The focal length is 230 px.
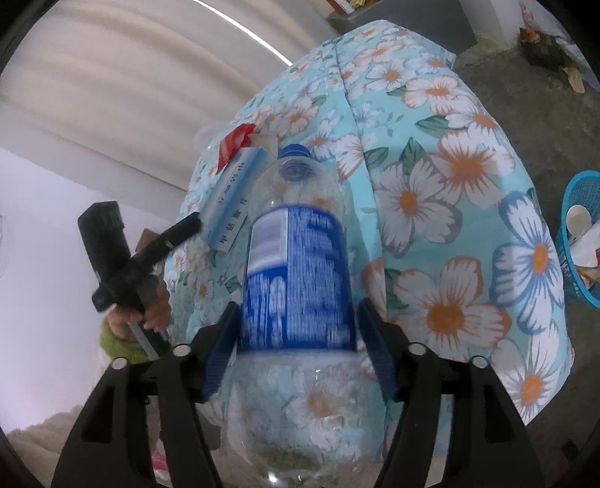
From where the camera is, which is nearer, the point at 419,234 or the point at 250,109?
the point at 419,234

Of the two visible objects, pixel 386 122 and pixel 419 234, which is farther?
pixel 386 122

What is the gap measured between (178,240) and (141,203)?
1284 millimetres

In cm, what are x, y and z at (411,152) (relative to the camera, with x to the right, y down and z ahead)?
(8.8, -7.4, 15.3)

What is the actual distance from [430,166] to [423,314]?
4.00 inches

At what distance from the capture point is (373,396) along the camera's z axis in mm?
115

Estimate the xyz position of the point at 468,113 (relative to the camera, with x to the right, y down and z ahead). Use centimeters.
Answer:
(13.4, -10.6, 12.1)

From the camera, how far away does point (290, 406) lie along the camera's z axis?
14.8cm

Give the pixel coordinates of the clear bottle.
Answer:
[296,262]

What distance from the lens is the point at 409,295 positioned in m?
0.127

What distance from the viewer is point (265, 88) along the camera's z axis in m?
0.412

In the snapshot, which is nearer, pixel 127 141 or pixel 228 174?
pixel 228 174

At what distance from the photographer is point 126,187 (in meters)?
1.084

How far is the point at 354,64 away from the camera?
0.775 ft

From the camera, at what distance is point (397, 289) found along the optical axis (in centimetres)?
13.3

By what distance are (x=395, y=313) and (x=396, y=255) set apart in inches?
1.47

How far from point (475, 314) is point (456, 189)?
0.261 feet

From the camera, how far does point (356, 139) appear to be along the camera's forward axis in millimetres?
189
